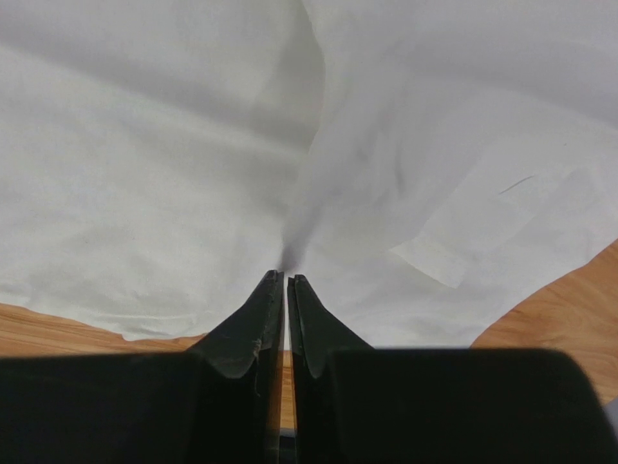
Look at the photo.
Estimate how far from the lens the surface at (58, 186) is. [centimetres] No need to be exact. The surface at (58, 186) sits about 16cm away.
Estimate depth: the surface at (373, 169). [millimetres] I'd estimate 195mm.
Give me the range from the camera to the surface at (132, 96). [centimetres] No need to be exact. About 15cm.
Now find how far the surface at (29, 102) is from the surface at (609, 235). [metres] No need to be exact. Close to 0.32m.
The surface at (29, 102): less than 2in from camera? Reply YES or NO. NO
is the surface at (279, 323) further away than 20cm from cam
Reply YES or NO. NO
